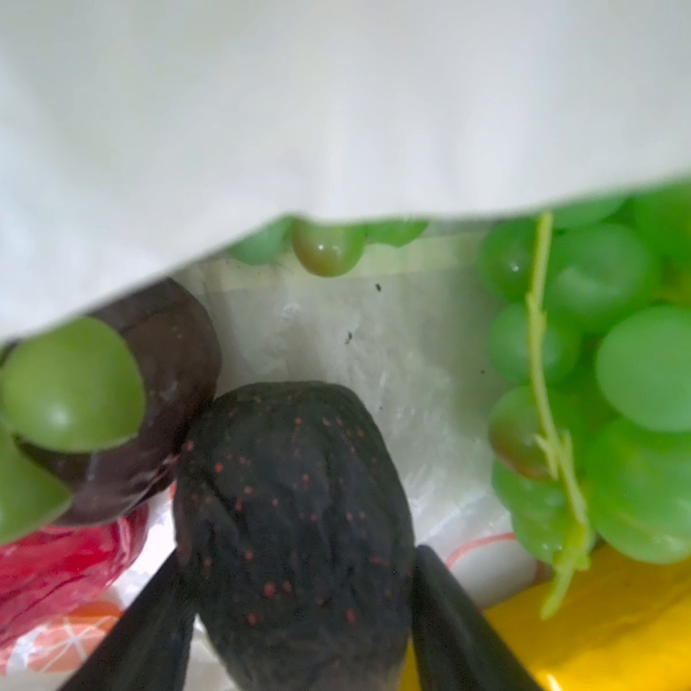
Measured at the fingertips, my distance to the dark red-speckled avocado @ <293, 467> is 0.037 meters.
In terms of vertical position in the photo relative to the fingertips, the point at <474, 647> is further down.
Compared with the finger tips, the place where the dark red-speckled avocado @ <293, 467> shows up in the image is higher.
